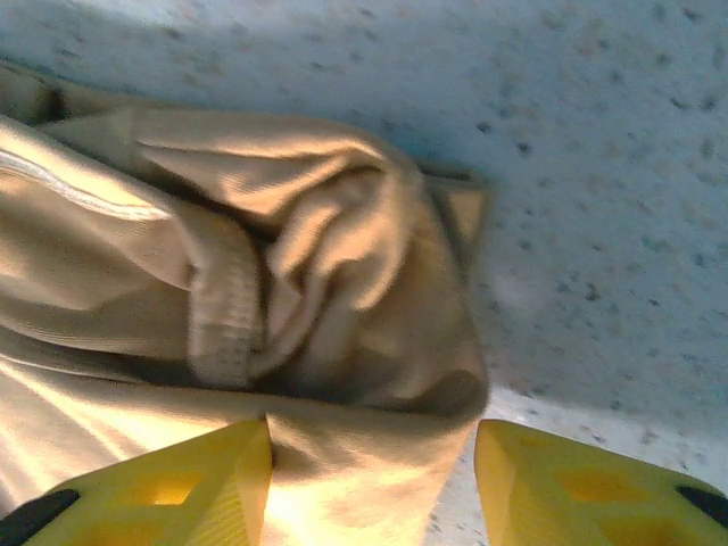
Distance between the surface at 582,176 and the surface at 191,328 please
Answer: The surface at 582,176 and the surface at 191,328 are 8.8 cm apart.
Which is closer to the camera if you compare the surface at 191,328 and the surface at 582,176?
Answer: Between the surface at 582,176 and the surface at 191,328, the nearer to the camera turns out to be the surface at 582,176.
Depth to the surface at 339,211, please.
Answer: In this image, the depth of the surface at 339,211 is roughly 9.0 cm.
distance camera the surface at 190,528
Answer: The camera's distance to the surface at 190,528 comes out to 5.6 cm.
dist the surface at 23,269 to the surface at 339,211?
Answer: The surface at 23,269 and the surface at 339,211 sit about 8.1 cm from each other.
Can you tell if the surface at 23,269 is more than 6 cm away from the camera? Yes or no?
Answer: Yes
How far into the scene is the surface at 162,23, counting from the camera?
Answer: The distance from the camera to the surface at 162,23 is 9.9 cm.
